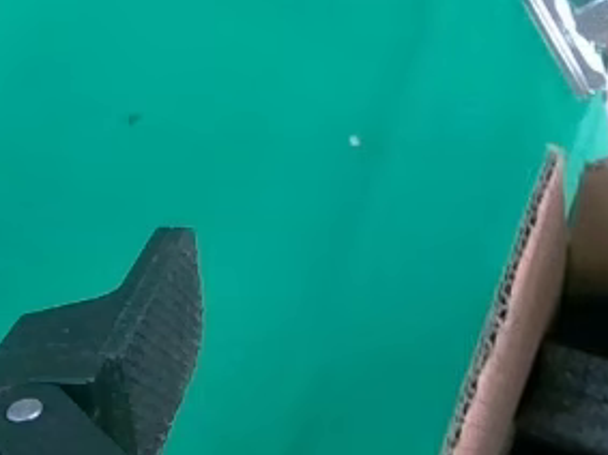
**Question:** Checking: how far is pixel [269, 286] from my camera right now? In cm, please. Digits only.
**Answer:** 54.6

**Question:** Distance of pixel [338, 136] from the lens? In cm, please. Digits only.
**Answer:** 54.9

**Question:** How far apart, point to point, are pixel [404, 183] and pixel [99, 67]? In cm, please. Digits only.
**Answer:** 20.9

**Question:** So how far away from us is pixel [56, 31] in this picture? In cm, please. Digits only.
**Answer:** 61.6

